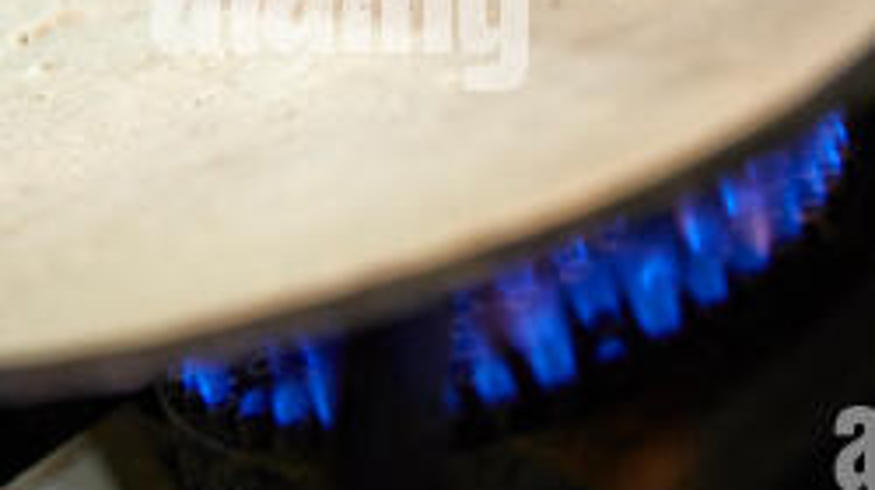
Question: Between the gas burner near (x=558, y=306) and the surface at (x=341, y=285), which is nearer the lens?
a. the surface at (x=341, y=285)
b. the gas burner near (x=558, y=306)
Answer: a.

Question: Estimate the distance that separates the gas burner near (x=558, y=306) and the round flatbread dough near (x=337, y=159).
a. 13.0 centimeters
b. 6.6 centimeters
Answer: b.

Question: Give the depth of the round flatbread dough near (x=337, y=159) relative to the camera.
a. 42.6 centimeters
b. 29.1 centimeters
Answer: a.

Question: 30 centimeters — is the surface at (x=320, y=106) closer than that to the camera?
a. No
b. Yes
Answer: a.

